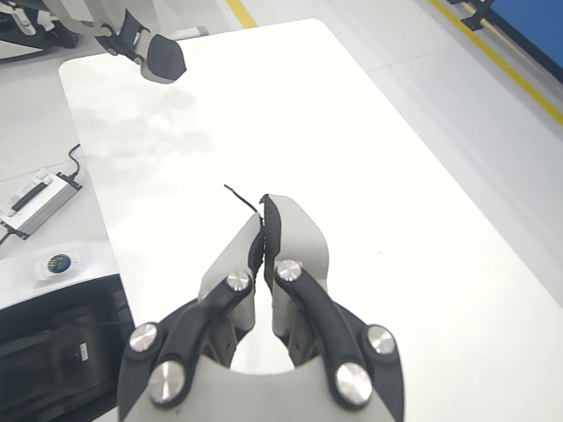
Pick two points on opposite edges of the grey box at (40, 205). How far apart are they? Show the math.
Real size ~ 15.6 cm
Edge pixels: (23, 186), (51, 216)
Apparent size = sqrt((51 - 23)**2 + (216 - 186)**2) = 41 px
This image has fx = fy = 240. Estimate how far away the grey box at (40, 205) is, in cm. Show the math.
Depth = focal length * real size / apparent size = 240 * 15.6 / 41 = 91.3 cm
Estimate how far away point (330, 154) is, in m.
0.442
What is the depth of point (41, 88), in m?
1.265
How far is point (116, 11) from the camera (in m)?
0.223
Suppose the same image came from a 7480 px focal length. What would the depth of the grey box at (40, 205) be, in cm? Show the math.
Depth = focal length * real size / apparent size = 7480 * 15.6 / 41 = 2846.0 cm
